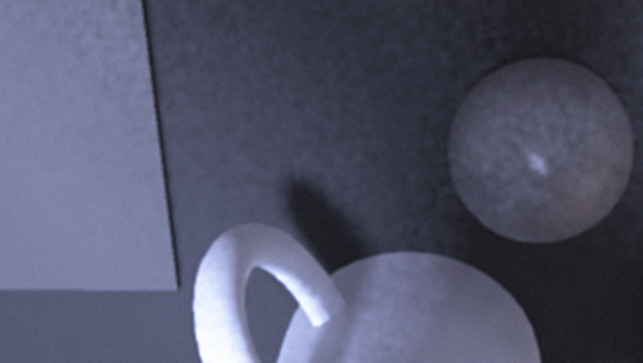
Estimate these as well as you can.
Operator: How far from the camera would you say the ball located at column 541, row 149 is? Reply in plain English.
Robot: By my estimate, the ball located at column 541, row 149 is 19.3 cm from the camera.
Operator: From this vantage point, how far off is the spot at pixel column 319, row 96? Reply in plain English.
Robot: From the lens, the spot at pixel column 319, row 96 is about 23.8 cm away.
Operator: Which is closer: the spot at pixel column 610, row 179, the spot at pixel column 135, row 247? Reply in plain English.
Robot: Comparing the spot at pixel column 610, row 179 with the spot at pixel column 135, row 247, the nearer to the camera is the spot at pixel column 610, row 179.
